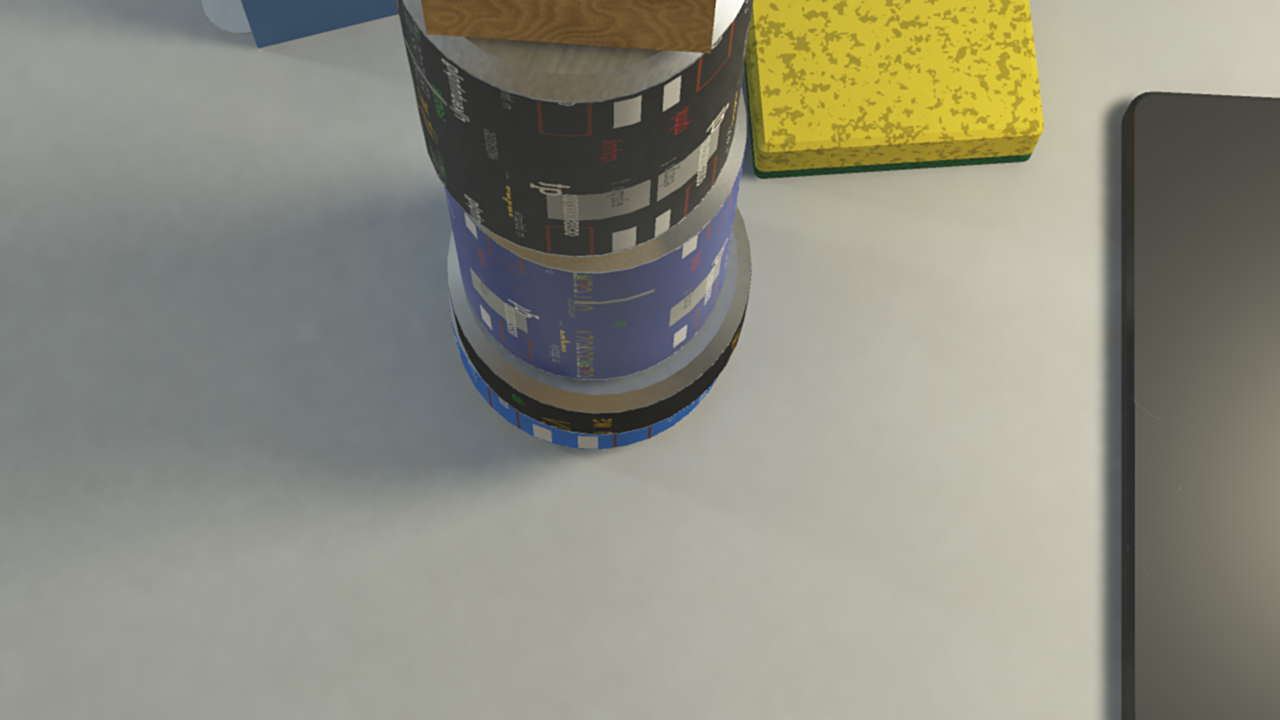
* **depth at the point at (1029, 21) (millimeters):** 777
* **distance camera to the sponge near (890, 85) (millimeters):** 770
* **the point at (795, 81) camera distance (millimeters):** 769
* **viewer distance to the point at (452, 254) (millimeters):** 713
